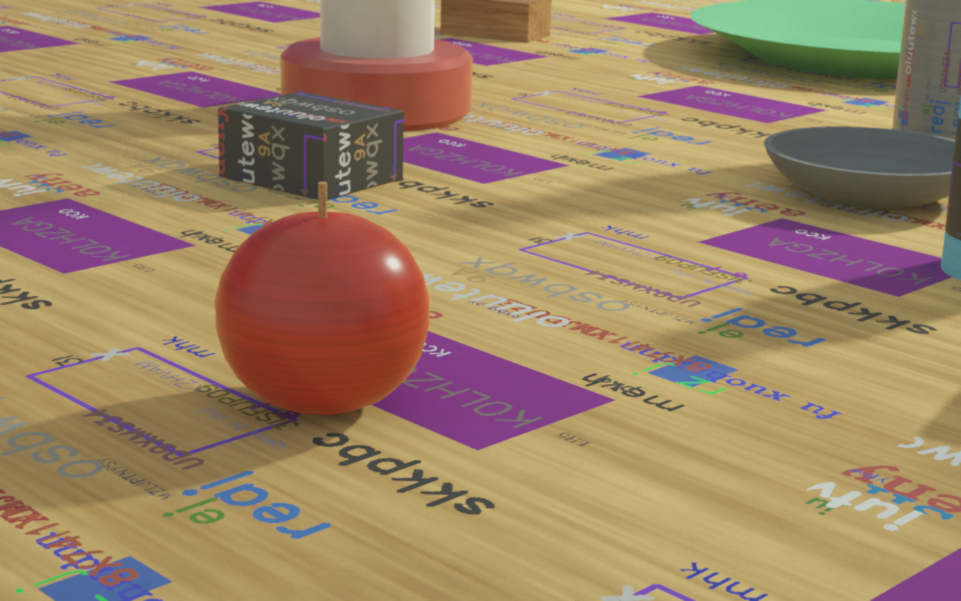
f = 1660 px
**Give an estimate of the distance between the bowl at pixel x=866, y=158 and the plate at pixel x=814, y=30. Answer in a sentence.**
The direct distance between the bowl at pixel x=866, y=158 and the plate at pixel x=814, y=30 works out to 415 mm.

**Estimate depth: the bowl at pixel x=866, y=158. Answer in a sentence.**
The distance from the camera to the bowl at pixel x=866, y=158 comes out to 786 mm.

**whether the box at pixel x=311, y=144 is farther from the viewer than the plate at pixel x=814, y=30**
nope

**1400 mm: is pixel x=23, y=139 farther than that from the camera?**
nope

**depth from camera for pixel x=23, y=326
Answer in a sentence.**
In this image, the depth of pixel x=23, y=326 is roughly 554 mm.

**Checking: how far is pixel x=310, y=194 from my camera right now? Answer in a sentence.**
Along the camera's viewing axis, pixel x=310, y=194 is 723 mm out.

